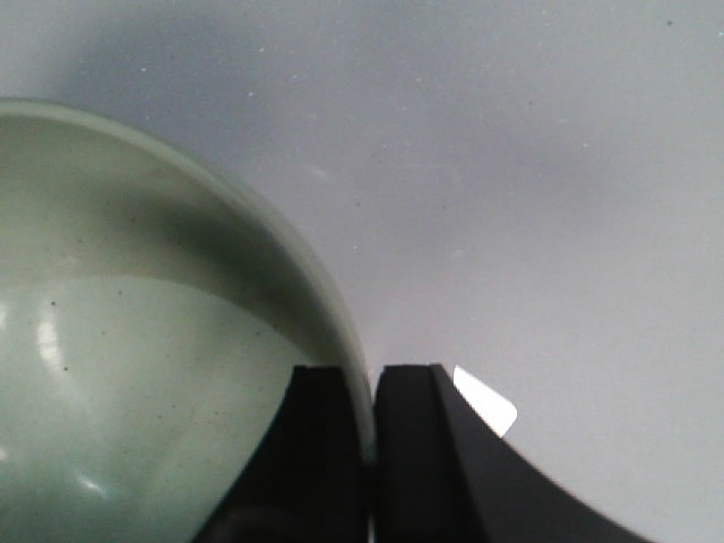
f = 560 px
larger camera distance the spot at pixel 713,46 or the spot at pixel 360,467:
spot at pixel 713,46
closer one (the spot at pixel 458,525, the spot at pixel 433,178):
spot at pixel 458,525
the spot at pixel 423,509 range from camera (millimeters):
77
